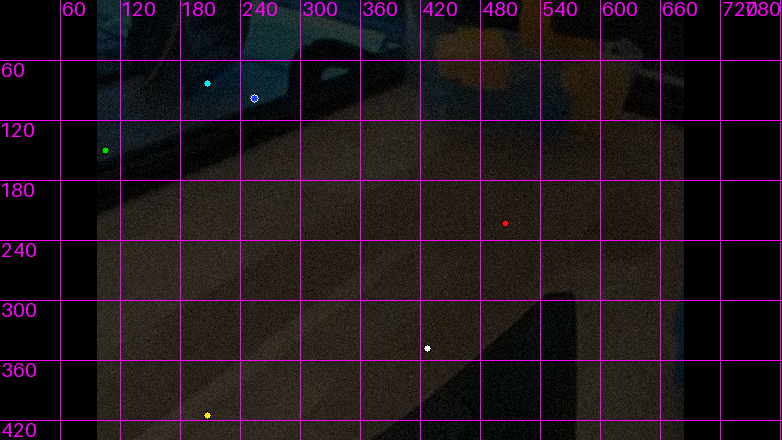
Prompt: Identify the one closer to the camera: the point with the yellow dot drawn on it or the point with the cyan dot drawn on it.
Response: the point with the yellow dot drawn on it

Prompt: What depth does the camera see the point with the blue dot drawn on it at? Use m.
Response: 3.0 metres

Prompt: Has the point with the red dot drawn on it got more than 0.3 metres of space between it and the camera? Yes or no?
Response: yes

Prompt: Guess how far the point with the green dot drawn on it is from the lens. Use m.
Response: 2.5 metres

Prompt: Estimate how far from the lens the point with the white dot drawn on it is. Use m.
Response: 0.4 metres

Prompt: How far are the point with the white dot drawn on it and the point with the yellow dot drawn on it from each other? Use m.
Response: 0.1 metres

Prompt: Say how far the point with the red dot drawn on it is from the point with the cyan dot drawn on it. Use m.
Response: 2.7 metres

